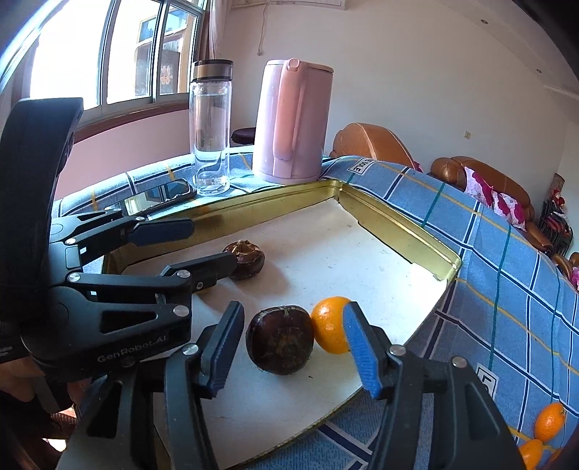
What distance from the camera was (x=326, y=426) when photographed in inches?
4.17

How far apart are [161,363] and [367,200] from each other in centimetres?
26.5

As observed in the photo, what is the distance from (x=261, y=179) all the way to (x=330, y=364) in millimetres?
341

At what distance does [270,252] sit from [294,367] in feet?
0.412

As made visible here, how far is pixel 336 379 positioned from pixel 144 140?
1612 millimetres

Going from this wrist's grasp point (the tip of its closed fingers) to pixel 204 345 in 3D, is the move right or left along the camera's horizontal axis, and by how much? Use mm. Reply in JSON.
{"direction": "left", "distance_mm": 37}

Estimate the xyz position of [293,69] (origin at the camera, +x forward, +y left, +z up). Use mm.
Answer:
(223, -1, 236)

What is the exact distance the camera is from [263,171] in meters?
0.389

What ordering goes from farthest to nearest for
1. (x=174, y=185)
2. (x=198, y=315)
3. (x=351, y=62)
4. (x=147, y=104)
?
(x=351, y=62), (x=147, y=104), (x=174, y=185), (x=198, y=315)

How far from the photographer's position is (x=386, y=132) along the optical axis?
3.903 feet

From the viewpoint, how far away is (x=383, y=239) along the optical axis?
0.257m

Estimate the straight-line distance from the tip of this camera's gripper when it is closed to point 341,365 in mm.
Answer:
55

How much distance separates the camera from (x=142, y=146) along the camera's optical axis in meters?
1.108

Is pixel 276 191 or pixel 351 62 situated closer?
pixel 276 191

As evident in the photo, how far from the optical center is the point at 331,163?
1.488 feet

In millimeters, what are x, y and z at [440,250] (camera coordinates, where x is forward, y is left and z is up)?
(194, -154, -2)

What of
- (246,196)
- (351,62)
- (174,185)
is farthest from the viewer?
(351,62)

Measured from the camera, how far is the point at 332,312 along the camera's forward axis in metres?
0.132

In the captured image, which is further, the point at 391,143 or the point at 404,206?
the point at 391,143

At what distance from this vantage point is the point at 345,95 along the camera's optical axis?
1.864 m

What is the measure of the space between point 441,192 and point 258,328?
37.9cm

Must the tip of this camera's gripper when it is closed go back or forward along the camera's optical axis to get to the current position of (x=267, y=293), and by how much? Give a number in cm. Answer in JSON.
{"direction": "forward", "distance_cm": 5.4}

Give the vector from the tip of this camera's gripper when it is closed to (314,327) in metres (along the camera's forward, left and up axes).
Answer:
(0.005, -0.013, -0.013)

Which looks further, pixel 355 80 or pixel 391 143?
pixel 355 80

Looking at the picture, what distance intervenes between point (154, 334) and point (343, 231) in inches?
9.28

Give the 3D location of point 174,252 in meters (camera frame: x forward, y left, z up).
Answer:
(0.203, 0.120, -0.003)

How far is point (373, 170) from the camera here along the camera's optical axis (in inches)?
14.76
